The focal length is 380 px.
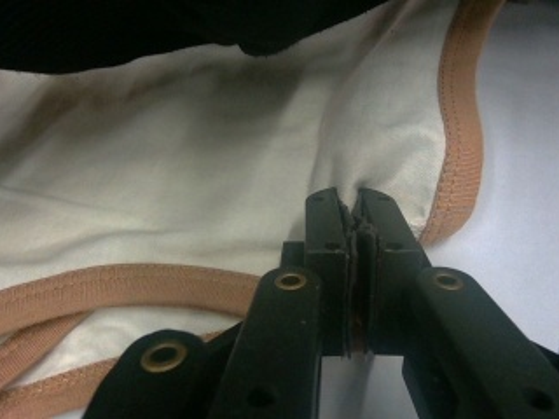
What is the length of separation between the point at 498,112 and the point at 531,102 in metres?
0.01

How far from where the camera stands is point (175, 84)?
166mm

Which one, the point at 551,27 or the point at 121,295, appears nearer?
the point at 121,295

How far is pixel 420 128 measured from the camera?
10.8 centimetres

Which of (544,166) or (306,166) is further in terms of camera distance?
(306,166)

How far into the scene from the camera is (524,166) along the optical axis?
0.11 metres

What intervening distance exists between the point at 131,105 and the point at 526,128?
15.2cm

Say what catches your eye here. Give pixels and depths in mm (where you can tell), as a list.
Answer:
- cream cloth (158, 191): 140 mm
- dark sleeve (116, 30)

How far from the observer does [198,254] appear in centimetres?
12.0

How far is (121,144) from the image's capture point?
159 mm

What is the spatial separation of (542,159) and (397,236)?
0.07 meters

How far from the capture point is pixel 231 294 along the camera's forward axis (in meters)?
0.10

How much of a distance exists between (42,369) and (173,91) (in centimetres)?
11.2

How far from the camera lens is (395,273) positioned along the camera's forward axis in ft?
0.25

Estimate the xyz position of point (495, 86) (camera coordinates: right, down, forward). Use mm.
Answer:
(74, -43, 124)

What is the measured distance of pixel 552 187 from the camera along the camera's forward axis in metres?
0.10

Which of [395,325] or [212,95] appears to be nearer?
[395,325]

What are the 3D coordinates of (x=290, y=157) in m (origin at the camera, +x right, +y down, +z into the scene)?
(0.004, -0.019, 0.139)
